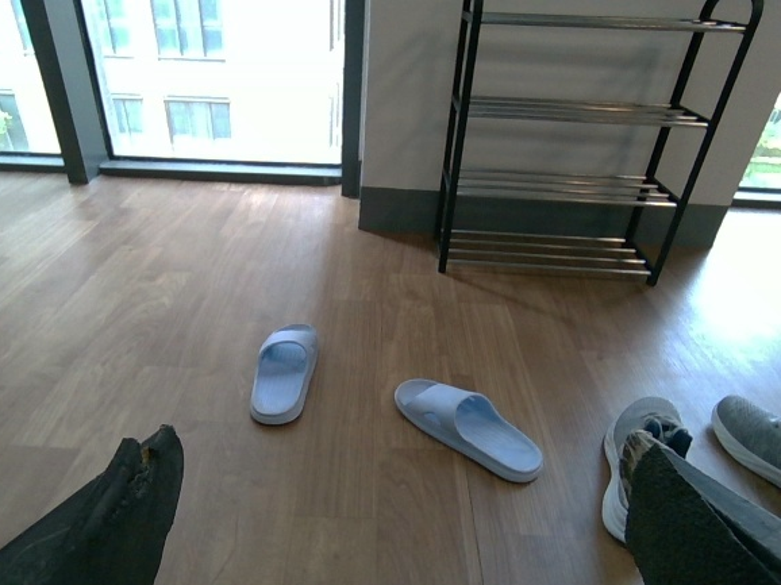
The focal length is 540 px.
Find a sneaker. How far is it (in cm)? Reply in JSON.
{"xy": [746, 428], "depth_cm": 77.5}
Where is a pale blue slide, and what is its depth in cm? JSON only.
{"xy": [458, 418], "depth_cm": 76.4}
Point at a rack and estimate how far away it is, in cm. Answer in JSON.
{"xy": [616, 256], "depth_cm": 130.5}
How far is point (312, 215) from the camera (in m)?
1.536
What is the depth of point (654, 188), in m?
1.309
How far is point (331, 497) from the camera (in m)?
0.699
